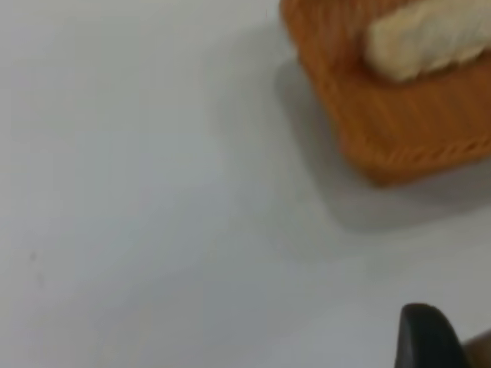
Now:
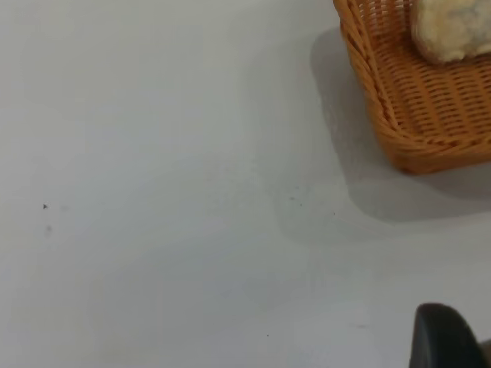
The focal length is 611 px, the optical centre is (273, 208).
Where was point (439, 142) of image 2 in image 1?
[406, 154]
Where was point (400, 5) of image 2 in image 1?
[351, 33]
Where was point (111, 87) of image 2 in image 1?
[85, 137]
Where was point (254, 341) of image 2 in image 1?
[253, 366]
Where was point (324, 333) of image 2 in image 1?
[319, 350]
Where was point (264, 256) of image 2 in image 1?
[253, 282]
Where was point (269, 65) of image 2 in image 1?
[236, 100]
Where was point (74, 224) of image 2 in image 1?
[63, 273]
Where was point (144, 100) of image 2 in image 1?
[119, 146]
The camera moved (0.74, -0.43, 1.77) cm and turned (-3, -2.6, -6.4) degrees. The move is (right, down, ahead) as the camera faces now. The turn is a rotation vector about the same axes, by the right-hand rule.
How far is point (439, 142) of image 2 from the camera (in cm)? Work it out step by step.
Match in image 1: (406, 154)
Lens distortion: small
Corrected for the turn = (406, 154) rotated by (3, 2.6, 6.4) degrees = (443, 138)
Parallax in x = 443 − 439 = 4 px, too small to triangulate
Estimated depth ≈ 41.7 cm
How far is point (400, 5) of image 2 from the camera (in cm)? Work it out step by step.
Match in image 1: (351, 33)
Lens distortion: small
Corrected for the turn = (351, 33) rotated by (3, 2.6, 6.4) degrees = (402, 8)
Parallax in y = 8 − 5 = 3 px, too small to triangulate
Estimated depth ≈ 52.0 cm
